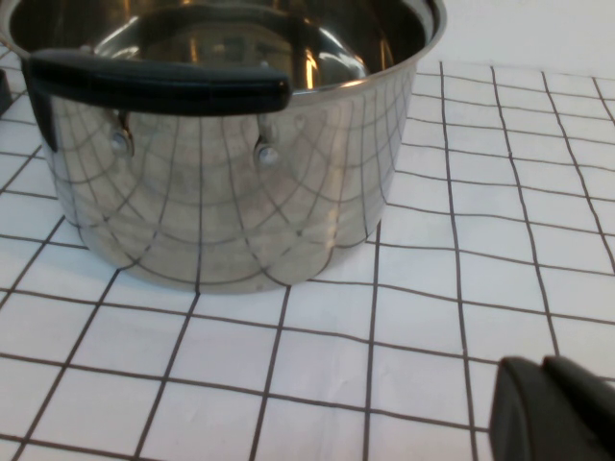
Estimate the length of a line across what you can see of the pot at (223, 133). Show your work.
Physical span ≈ 18.2 cm
Edges: (43, 145), (399, 145)
Span in pixels = 399 − 43 = 356 px
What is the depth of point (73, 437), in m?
0.25
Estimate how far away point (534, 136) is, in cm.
44.9
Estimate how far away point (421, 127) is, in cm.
45.1
